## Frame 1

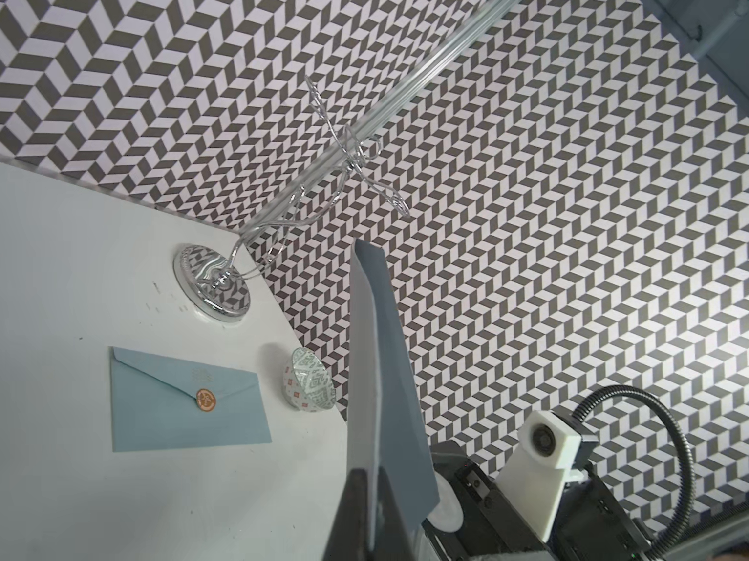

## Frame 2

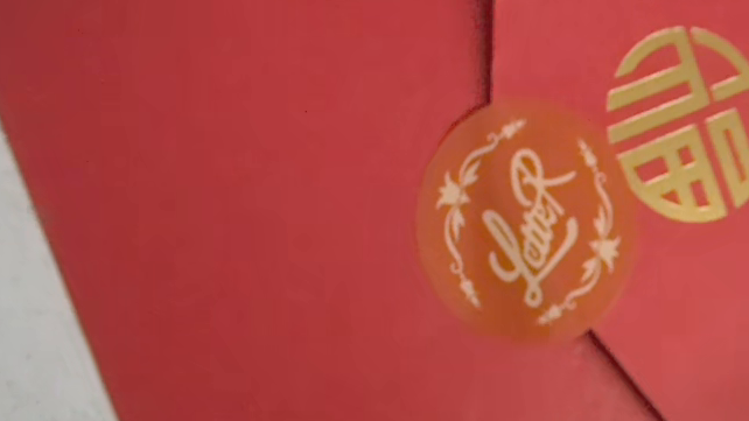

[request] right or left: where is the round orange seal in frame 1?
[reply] left
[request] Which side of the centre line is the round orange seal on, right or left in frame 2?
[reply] right
